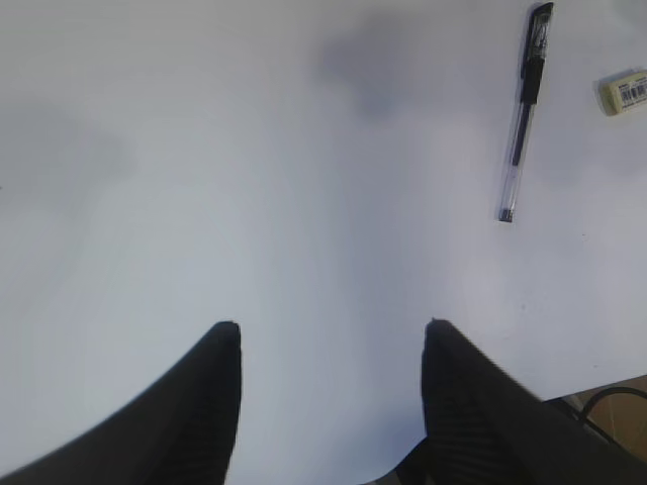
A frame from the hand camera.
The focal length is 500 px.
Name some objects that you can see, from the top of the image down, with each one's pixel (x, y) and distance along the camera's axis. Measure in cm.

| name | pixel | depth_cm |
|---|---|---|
| black pen | [535, 55] | 34.1 |
| small beige box | [619, 96] | 34.7 |

